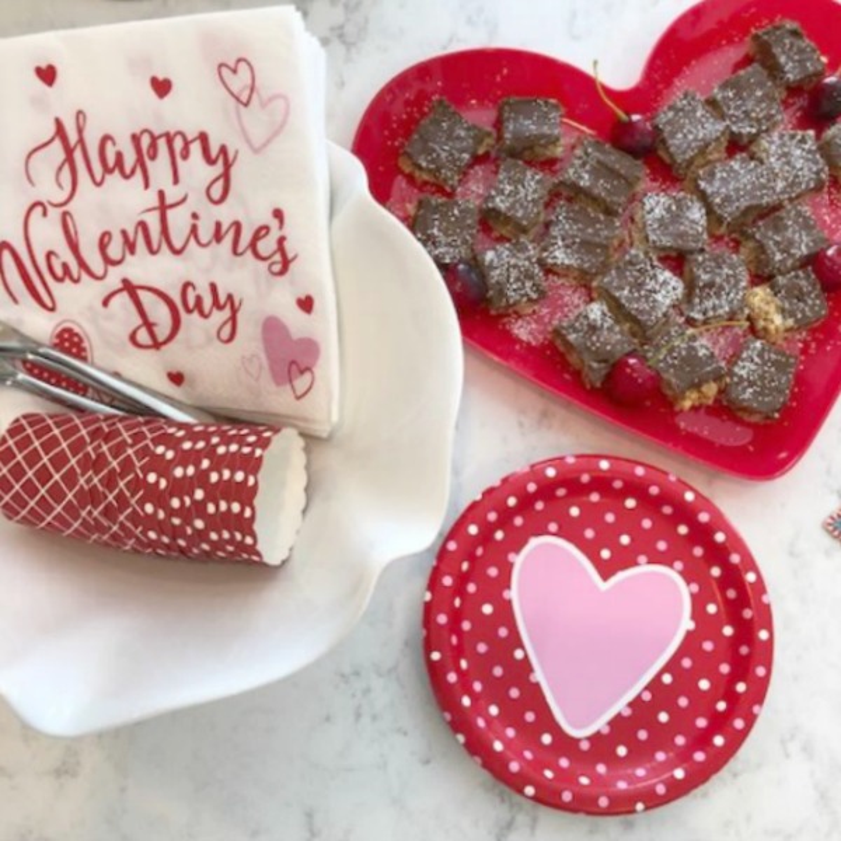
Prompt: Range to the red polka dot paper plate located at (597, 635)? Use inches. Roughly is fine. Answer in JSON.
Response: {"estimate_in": 33}

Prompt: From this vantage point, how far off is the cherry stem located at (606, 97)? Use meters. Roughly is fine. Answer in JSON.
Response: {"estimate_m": 0.90}

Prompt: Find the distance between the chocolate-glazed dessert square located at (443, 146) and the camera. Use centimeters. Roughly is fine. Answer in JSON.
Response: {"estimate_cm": 88}

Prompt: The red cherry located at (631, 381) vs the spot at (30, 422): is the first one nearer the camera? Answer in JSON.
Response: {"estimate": false}

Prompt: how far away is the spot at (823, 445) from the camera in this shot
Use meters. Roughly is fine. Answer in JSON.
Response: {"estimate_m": 0.87}

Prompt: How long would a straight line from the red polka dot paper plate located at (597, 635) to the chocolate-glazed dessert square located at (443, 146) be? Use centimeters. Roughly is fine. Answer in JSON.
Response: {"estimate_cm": 25}

